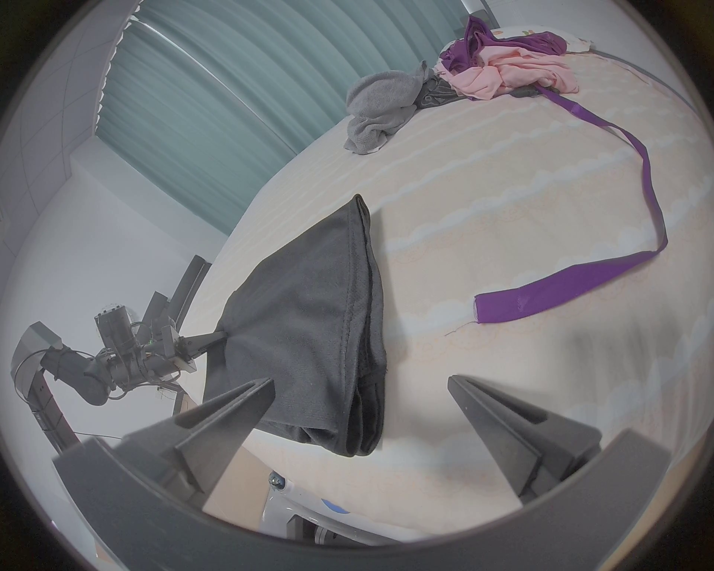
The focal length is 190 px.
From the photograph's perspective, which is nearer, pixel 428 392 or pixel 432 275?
pixel 428 392

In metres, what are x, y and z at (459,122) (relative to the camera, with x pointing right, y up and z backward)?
(0.152, 0.240, -0.210)

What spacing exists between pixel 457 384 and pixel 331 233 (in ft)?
0.595

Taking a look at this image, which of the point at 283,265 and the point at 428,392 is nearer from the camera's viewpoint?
the point at 428,392

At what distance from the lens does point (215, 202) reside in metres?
1.899

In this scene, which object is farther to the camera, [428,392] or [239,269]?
[239,269]

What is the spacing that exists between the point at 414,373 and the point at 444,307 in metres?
0.045

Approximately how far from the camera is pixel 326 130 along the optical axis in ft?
4.144

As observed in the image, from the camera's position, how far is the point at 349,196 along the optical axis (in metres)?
0.274

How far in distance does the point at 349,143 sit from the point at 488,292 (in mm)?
396

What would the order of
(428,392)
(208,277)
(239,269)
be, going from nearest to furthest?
1. (428,392)
2. (239,269)
3. (208,277)

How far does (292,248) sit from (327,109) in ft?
5.048

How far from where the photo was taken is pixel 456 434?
0.246 feet

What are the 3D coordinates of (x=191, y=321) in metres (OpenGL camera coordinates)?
(-0.680, -0.146, -0.637)

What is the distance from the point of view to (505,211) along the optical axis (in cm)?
11.6

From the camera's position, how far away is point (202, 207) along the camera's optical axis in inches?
76.93

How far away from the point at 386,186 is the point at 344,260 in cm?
12.6

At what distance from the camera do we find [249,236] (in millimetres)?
591

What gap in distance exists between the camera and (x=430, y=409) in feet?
0.293

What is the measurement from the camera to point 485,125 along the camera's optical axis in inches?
6.86

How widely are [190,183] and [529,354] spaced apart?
282.6 cm

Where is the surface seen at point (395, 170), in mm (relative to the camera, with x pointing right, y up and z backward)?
(53, 155, -234)

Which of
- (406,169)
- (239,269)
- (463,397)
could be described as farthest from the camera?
(239,269)
